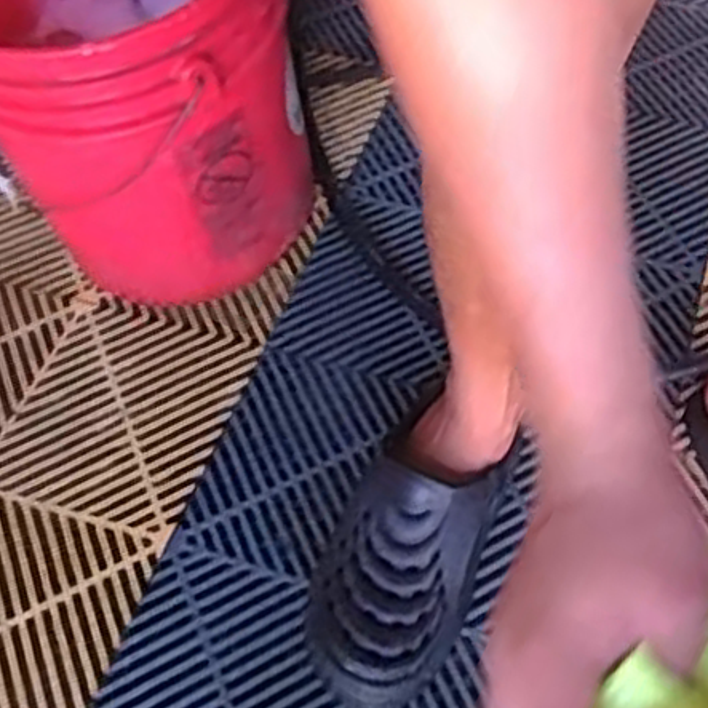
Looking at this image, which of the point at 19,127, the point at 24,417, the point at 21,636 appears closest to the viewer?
the point at 19,127

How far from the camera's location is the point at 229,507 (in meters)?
1.00

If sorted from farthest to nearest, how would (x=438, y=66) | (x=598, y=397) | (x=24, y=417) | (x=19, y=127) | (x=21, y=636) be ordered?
(x=24, y=417) > (x=21, y=636) > (x=19, y=127) > (x=598, y=397) > (x=438, y=66)

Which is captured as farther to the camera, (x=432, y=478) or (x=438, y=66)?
(x=432, y=478)

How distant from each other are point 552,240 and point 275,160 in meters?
0.67

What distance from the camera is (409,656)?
850 millimetres

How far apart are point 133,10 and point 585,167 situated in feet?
2.69

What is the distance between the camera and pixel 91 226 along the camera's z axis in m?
0.96

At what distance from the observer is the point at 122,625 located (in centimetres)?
96.6

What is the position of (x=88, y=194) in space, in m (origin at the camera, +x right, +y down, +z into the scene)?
(-0.216, -0.136, 0.916)

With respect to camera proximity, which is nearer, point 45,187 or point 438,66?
point 438,66

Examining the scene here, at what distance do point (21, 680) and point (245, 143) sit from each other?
465 mm

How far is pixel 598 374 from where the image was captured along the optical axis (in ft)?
1.22

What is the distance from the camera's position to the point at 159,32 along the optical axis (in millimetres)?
808

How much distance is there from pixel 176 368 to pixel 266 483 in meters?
0.16

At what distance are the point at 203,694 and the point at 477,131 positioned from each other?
2.276ft

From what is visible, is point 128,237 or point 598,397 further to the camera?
point 128,237

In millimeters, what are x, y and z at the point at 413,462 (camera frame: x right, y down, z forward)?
(51, 85, 902)

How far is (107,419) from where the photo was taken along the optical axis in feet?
3.48

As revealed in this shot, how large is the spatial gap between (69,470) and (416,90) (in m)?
0.78

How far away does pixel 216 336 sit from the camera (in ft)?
3.57

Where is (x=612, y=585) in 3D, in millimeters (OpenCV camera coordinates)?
(90, 78, 377)

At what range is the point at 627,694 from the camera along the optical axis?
36.9cm
